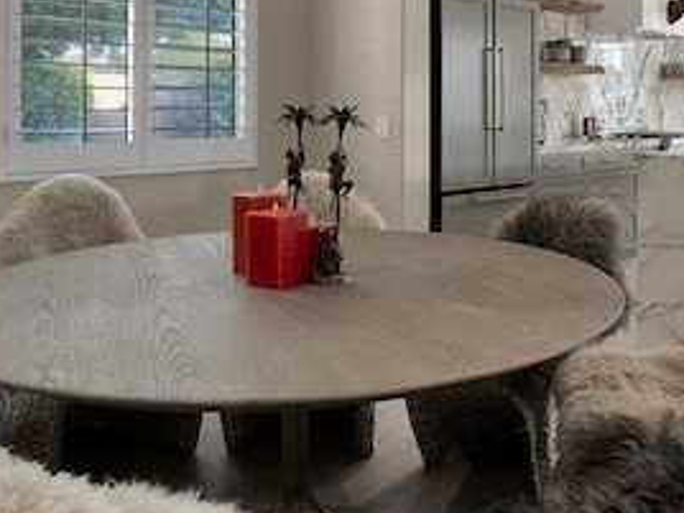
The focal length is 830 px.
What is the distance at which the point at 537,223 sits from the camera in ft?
8.08

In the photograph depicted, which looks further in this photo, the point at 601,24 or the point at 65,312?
the point at 601,24

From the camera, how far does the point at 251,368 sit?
1328 millimetres

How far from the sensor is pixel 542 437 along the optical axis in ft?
7.04

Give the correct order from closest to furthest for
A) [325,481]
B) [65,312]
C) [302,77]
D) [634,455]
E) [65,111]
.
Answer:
[634,455] → [65,312] → [325,481] → [65,111] → [302,77]

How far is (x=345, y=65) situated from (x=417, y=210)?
2.87ft

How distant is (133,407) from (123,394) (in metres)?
0.03

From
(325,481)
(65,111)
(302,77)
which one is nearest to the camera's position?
(325,481)

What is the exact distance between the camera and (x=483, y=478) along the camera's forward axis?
262cm

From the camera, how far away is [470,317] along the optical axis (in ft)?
5.17

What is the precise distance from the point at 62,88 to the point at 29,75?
146 millimetres

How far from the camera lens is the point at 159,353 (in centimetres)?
141

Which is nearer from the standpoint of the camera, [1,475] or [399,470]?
[1,475]

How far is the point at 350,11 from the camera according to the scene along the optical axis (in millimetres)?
4296

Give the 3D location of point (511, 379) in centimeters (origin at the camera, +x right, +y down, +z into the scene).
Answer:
(45, 31, 220)

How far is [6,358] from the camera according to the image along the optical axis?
1.40 m

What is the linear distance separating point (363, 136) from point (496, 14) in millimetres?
1076

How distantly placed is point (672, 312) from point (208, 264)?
2.29 meters

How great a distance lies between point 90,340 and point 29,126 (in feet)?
7.88

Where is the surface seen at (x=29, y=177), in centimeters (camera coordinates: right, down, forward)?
(-131, -35, 365)

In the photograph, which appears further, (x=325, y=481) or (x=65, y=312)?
(x=325, y=481)

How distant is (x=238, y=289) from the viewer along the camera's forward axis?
1.85 meters

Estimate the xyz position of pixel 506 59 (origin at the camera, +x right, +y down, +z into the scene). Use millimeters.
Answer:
(964, -1148, 4675)
